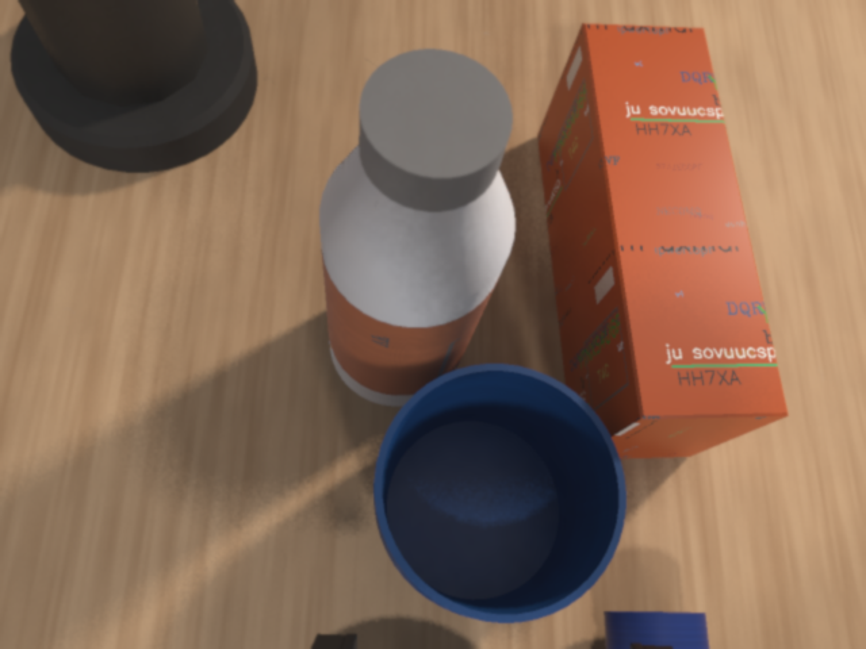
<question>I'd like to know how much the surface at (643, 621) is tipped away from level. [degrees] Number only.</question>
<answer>34</answer>
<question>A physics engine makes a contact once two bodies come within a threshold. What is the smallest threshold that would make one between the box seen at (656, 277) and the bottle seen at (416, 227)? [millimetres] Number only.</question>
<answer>38</answer>
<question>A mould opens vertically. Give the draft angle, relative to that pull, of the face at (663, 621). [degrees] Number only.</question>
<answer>78</answer>
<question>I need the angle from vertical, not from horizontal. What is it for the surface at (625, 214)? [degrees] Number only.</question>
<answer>90</answer>
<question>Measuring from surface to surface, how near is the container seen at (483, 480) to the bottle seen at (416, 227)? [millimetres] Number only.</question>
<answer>6</answer>
